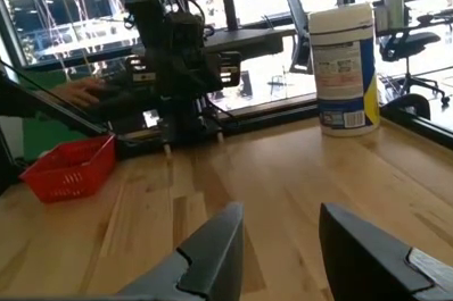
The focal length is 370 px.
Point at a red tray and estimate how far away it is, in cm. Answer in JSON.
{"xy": [68, 174], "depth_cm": 58.0}
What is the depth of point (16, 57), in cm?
310.7
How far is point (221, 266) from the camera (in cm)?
6.9
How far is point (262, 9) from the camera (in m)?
3.387
